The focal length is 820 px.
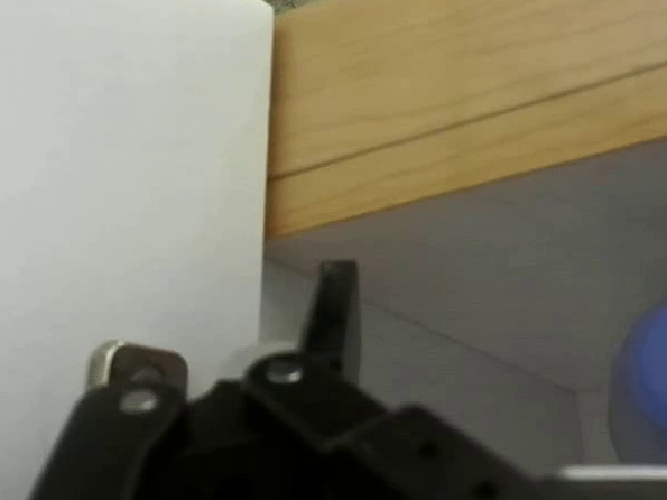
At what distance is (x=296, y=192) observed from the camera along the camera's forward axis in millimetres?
210

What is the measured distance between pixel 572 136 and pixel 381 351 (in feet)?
0.377

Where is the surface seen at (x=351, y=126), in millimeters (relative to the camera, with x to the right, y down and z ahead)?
(5, -31, 206)

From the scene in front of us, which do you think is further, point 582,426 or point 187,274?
point 582,426

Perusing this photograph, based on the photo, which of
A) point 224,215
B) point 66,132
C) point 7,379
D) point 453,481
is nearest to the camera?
point 453,481

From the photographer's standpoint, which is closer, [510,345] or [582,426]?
[510,345]

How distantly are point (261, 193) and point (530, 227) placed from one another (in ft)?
0.224

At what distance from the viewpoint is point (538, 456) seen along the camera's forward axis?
359 mm

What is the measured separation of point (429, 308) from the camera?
0.885 feet

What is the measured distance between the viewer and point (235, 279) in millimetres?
196

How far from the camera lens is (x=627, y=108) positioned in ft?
0.546

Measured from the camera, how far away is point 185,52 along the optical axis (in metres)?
0.201

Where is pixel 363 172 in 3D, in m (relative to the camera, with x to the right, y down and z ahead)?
(0.008, -0.019, 0.200)

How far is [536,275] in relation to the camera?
238 millimetres

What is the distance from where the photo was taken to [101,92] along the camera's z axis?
0.179 m

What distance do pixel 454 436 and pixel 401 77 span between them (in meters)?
0.126

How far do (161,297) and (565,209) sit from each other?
0.094 meters

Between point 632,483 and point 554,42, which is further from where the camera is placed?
point 554,42

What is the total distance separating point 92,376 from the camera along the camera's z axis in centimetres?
16.1

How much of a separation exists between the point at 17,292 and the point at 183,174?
0.160 ft

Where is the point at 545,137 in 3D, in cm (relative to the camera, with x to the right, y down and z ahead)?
(4.6, -2.5, 17.5)

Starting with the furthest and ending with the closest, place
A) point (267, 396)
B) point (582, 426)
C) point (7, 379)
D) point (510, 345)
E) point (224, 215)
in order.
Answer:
point (582, 426) > point (510, 345) > point (224, 215) > point (7, 379) > point (267, 396)
